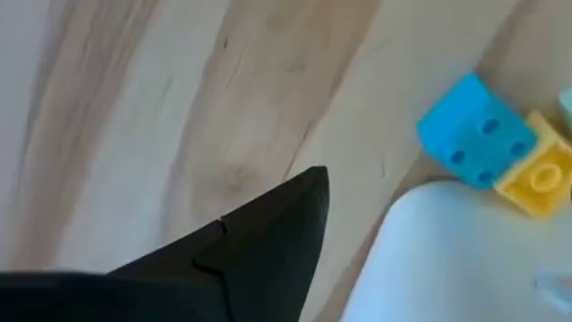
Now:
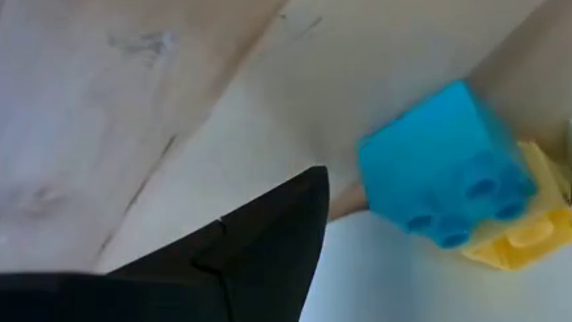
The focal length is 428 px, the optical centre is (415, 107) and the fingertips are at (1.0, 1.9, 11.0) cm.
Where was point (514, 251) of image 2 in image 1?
[537, 195]
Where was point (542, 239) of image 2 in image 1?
[555, 185]
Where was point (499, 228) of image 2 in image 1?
[516, 164]
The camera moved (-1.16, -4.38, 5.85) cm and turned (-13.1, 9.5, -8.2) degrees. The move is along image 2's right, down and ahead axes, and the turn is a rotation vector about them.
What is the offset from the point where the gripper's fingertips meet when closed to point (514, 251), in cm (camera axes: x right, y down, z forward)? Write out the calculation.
In image 1: (537, 195)
Lens distortion: small
Corrected for the turn = (537, 195) rotated by (13.1, -9.5, 8.2) degrees = (455, 106)
Disparity in y = 106 - 251 = -145 px
Pixels from centre = 106 - 107 = -1 px
Depth = (focal length * move down - pixels from centre * move ahead) / disparity = (428 * (-4.38) - (-1) * 5.85) / (-145) = (-1874.64 - (-5.85)) / (-145) = -1868.79 / (-145) = 12.9 cm
Right of the camera = (x - centre x) * depth / focal length = (514 - 415) * 12.9 / 428 = 3.0 cm
Down from the camera = (y - centre y) * depth / focal length = (251 - 107) * 12.9 / 428 = 4.3 cm
Offset = (right, down, depth) - fingertips = (3.0, 4.3, 12.9) - (1.0, 1.9, 11.0) = (2.0, 2.4, 1.9) cm
Between the fingers? no
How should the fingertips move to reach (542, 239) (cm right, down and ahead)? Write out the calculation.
In image 1: (555, 185)
Lens distortion: small
Corrected for the turn = (555, 185) rotated by (13.1, -9.5, 8.2) degrees = (473, 98)
Disparity in y = 98 - 239 = -141 px
Pixels from centre = 98 - 107 = -9 px
Depth = (focal length * move down - pixels from centre * move ahead) / disparity = (428 * (-4.38) - (-9) * 5.85) / (-141) = (-1874.64 - (-52.65)) / (-141) = -1821.99 / (-141) = 12.9 cm
Right of the camera = (x - centre x) * depth / focal length = (542 - 415) * 12.9 / 428 = 3.8 cm
Down from the camera = (y - centre y) * depth / focal length = (239 - 107) * 12.9 / 428 = 4.0 cm
Offset = (right, down, depth) - fingertips = (3.8, 4.0, 12.9) - (1.0, 1.9, 11.0) = (2.8, 2.1, 1.9) cm
Between the fingers? no
